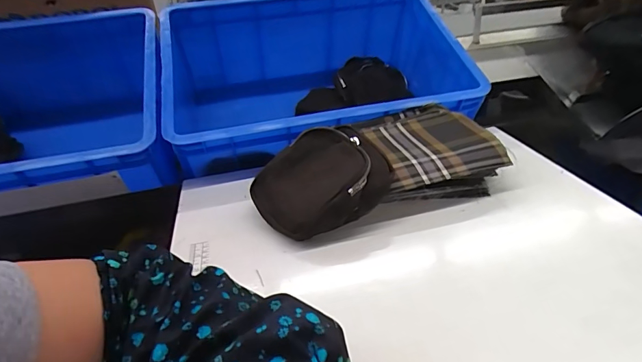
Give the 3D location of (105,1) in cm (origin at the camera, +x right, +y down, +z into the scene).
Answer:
(-48.8, -40.5, 88.9)

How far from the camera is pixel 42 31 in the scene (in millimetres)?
787

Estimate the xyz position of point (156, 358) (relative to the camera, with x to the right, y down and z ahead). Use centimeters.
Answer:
(-10.3, 11.1, 24.6)

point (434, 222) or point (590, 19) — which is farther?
point (590, 19)

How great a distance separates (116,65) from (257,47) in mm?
293

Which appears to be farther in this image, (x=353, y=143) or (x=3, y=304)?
(x=353, y=143)

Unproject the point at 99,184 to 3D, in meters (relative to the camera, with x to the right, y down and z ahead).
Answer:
(-0.323, 0.005, 0.573)

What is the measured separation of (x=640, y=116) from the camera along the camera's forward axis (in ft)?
2.758

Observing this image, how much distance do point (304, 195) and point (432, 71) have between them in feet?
1.677

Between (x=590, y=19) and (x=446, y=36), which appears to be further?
(x=590, y=19)

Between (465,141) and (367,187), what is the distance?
6.91 inches

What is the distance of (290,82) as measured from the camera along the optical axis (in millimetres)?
956

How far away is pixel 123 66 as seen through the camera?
2.604 ft

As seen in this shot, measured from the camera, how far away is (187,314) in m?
0.272

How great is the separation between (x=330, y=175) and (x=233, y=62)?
53.4cm

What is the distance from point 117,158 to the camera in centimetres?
55.2

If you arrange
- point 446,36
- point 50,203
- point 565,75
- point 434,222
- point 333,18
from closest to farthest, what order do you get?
point 434,222
point 50,203
point 446,36
point 333,18
point 565,75

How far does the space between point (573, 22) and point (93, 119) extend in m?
1.241

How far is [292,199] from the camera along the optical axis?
46.7 cm

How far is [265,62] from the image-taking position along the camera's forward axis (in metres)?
0.901

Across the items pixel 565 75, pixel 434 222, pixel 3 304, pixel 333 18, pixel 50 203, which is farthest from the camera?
pixel 565 75

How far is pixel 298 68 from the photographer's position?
933mm

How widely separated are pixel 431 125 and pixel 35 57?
0.798 metres
